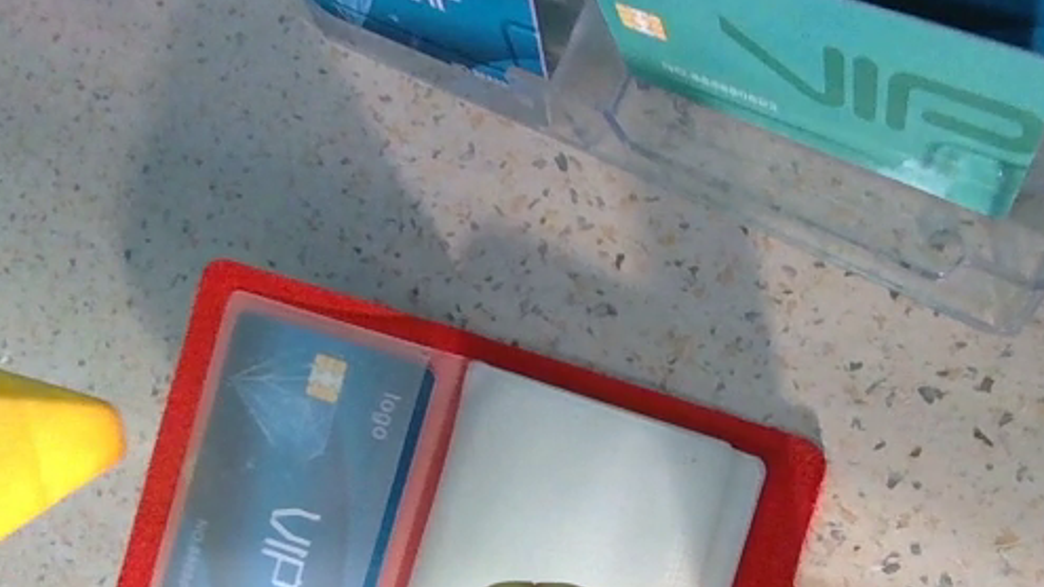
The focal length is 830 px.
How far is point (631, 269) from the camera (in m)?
0.192
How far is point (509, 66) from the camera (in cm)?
19.4
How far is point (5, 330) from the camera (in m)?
0.295
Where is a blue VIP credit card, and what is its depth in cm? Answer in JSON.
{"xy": [296, 471], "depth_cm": 20.7}
